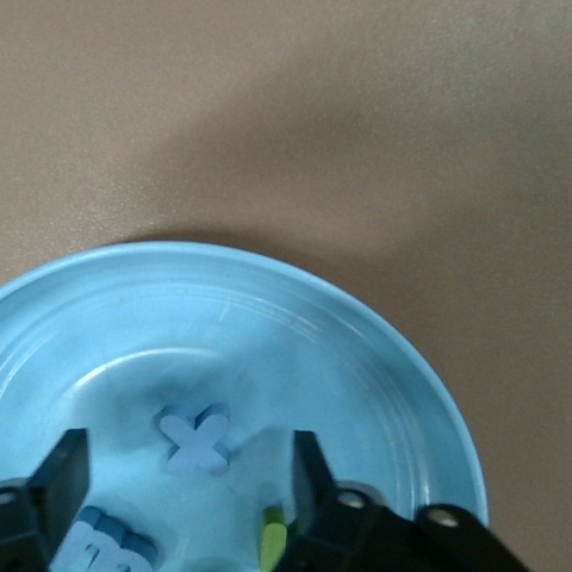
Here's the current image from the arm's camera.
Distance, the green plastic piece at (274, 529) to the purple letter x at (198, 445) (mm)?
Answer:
42
